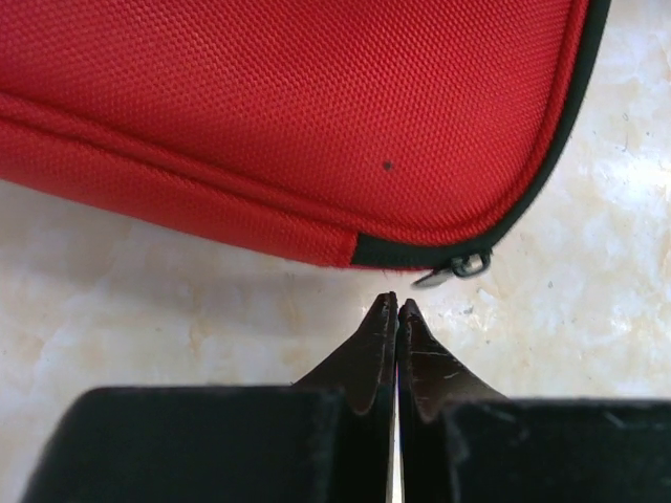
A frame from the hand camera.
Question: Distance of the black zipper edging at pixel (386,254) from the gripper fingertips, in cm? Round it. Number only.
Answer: 3

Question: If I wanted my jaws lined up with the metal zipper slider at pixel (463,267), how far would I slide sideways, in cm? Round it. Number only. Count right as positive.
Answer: 2

